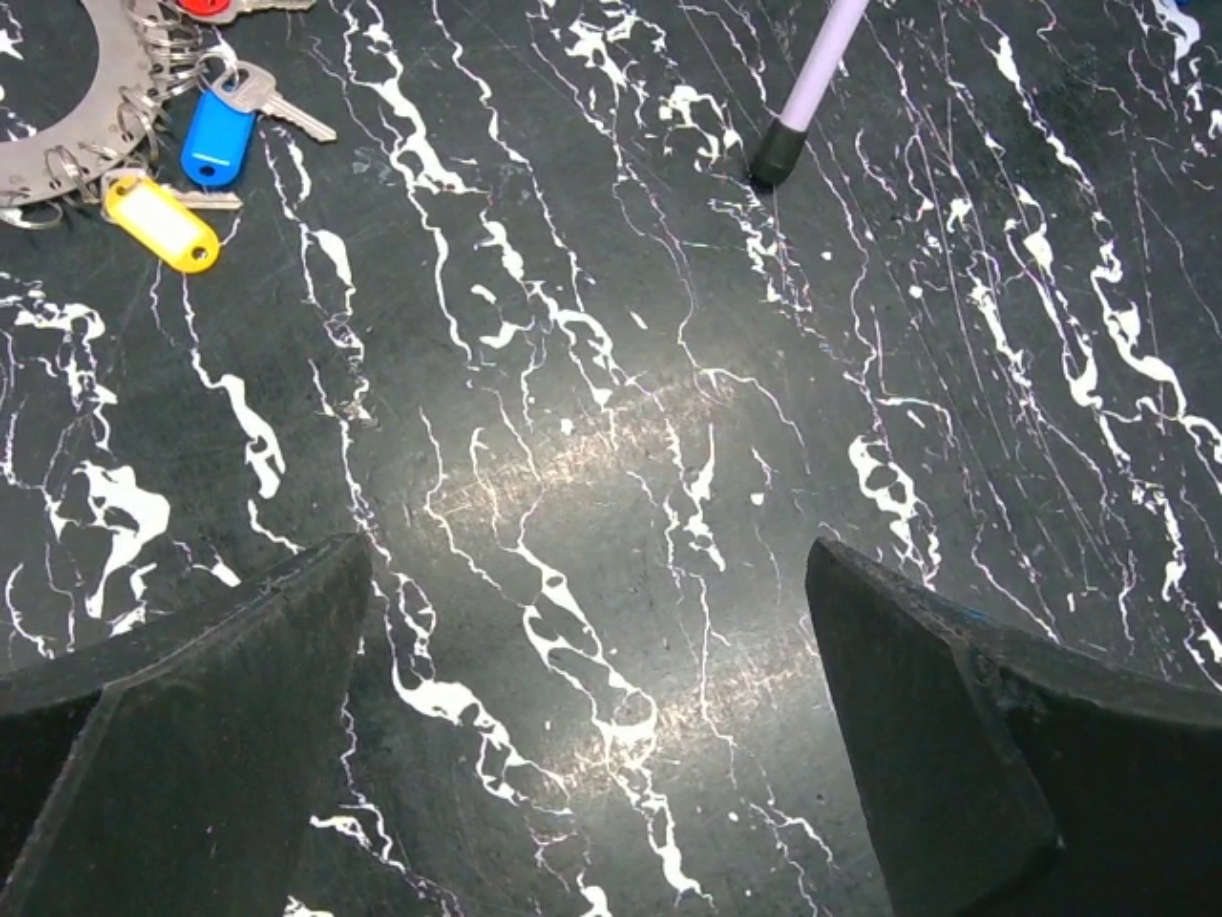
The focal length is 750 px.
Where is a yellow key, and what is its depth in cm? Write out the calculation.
Position in the image: (138, 205)
Endpoints: (111, 183), (212, 262)
Apparent size = √((212 - 111)² + (262 - 183)²) = 128 px
Physical size ≈ 5.0 cm
Depth = focal length × physical size / apparent size = 750 × 5.0 / 128 = 29.3 cm
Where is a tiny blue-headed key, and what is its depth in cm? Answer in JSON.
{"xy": [218, 138], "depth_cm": 30.9}
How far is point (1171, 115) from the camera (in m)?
0.419
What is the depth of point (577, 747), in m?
0.299
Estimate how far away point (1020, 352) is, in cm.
37.2
